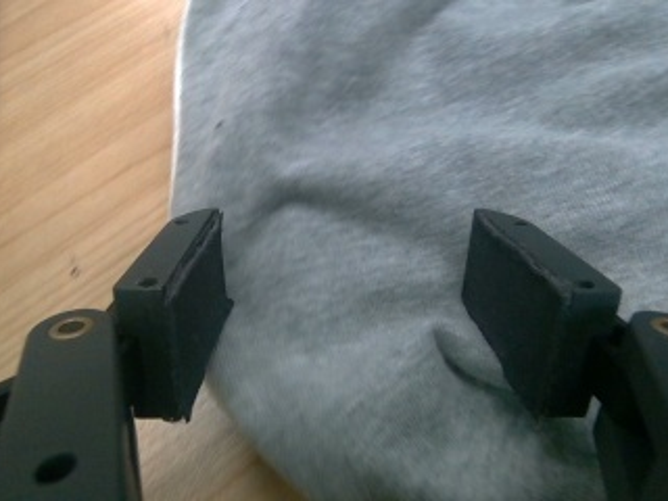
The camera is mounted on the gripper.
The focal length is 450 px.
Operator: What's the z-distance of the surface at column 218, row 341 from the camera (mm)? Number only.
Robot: 95
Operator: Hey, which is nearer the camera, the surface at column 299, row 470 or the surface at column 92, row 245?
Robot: surface at column 299, row 470
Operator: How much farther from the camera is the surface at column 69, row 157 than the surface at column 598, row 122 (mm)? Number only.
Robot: 25
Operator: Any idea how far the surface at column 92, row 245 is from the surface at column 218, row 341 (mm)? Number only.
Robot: 54
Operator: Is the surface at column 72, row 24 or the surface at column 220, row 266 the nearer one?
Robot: surface at column 220, row 266
